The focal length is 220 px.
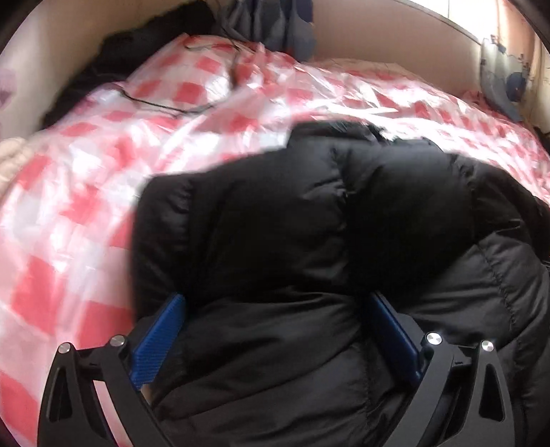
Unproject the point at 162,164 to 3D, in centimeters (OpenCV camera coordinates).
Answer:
(-15.3, -8.2, 26.3)

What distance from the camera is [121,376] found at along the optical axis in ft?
0.14

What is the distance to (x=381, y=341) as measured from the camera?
0.08 m

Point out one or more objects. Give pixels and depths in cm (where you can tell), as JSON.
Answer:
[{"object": "glossy red-and-white checked cover", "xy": [95, 154], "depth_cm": 20.8}, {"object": "thin dark cable", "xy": [160, 106]}, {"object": "black puffer jacket", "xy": [310, 244]}]

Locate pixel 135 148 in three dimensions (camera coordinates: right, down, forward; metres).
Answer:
(-0.204, -0.113, 0.263)

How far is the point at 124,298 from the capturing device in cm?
14.0

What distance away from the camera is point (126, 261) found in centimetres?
16.2

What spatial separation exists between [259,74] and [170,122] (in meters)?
0.24

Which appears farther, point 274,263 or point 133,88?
point 133,88

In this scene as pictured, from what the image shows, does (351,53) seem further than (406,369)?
Yes

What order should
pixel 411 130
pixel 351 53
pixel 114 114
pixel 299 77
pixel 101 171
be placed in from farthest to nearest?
pixel 351 53, pixel 299 77, pixel 411 130, pixel 114 114, pixel 101 171

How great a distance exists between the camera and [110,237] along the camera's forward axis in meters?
0.17

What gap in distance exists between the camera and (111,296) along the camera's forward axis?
0.450 feet

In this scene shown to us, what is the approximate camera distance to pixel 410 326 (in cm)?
7.2

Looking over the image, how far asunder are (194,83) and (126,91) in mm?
168

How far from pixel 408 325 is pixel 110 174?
319mm

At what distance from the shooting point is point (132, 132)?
0.27m

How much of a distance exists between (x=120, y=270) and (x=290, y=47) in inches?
33.16
